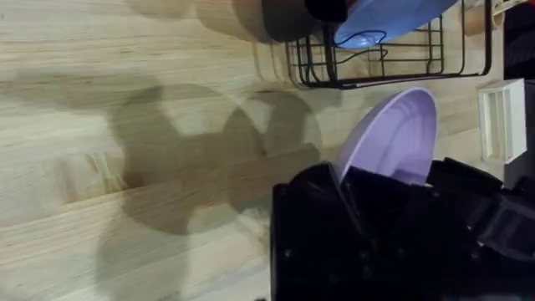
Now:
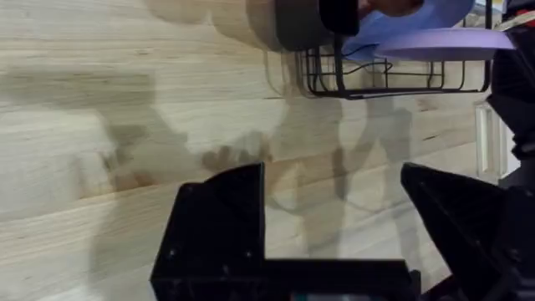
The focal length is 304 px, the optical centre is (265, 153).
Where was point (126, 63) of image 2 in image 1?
[109, 63]
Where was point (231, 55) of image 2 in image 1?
[218, 49]
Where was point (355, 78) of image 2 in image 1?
[350, 67]
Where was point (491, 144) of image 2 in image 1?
[495, 128]
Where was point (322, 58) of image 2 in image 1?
[313, 48]
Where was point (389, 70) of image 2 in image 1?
[385, 57]
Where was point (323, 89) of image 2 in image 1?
[315, 79]
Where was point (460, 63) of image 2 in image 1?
[459, 46]
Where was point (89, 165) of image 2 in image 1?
[76, 168]
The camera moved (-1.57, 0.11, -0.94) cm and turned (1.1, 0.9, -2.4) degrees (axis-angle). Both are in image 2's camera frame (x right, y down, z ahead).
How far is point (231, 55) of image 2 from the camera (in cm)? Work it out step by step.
Same point in image 1: (218, 49)
Lens distortion: small
Corrected for the turn = (218, 49) rotated by (-1.1, -0.9, 2.4) degrees = (218, 53)
Shift in x = 218 - 231 = -13 px
Pixels from centre = 218 - 265 = -47 px
Depth = (focal length × move right - pixels from centre × move ahead) / shift = (304 × (-1.57) - (-47) × (-0.94)) / (-13) = (-477.28 - 44.18) / (-13) = -521.46 / (-13) = 40.1 cm
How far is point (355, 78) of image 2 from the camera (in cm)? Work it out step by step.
Same point in image 1: (350, 67)
Lens distortion: small
Corrected for the turn = (350, 67) rotated by (-1.1, -0.9, 2.4) degrees = (348, 77)
Shift in x = 348 - 355 = -7 px, too small to triangulate
Estimated depth ≈ 52.3 cm
